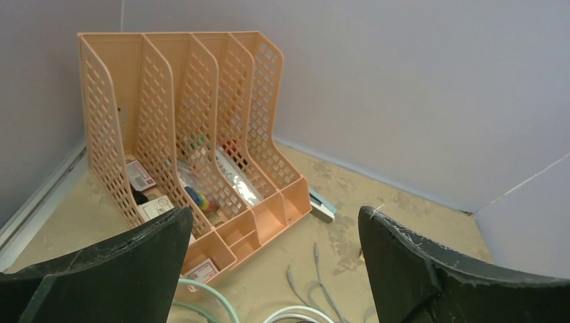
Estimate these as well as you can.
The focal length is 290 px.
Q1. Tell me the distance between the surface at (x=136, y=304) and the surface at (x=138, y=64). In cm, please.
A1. ~44 centimetres.

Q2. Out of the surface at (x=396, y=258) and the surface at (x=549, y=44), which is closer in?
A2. The surface at (x=396, y=258).

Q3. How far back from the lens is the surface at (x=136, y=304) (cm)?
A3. ~9 centimetres.

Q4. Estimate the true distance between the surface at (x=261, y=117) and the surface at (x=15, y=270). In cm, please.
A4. ~49 centimetres.

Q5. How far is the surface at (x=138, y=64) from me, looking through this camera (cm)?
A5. ~44 centimetres.

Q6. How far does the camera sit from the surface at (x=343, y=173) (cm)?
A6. ~86 centimetres.

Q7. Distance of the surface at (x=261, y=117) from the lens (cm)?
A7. ~66 centimetres.

